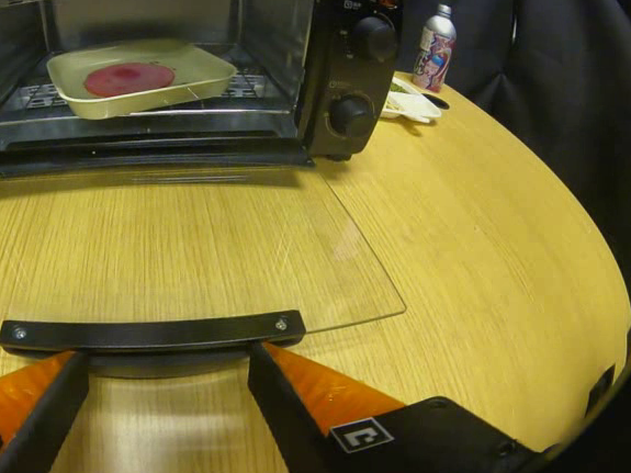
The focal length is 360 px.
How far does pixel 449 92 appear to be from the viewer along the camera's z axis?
0.57 metres

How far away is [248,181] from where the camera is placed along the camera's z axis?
252 mm

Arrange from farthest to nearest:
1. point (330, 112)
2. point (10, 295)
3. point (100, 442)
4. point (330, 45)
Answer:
point (330, 112)
point (330, 45)
point (10, 295)
point (100, 442)

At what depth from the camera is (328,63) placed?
0.674 feet

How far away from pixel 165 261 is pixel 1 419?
0.13 m

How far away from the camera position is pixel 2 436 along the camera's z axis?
0.05 meters

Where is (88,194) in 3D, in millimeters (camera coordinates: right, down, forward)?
(-151, -31, 198)

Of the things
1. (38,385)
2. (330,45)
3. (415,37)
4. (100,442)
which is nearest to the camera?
(38,385)

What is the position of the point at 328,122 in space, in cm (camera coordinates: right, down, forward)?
(1.4, -9.0, 24.2)

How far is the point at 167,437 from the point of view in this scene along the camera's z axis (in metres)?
0.12

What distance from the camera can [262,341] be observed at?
5.95 inches

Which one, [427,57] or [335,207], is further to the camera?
[427,57]

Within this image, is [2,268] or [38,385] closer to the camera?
[38,385]

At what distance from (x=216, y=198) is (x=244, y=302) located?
0.298 feet

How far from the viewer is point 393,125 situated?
15.16 inches

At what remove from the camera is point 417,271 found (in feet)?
0.76

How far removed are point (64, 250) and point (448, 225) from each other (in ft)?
0.91

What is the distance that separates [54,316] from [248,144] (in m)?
0.18

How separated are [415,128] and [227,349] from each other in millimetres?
355

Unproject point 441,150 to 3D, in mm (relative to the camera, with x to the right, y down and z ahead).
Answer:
(150, -100, 372)

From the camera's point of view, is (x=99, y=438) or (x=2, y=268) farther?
(x=2, y=268)

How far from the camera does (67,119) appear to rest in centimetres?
18.7

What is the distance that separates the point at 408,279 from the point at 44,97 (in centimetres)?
31.3
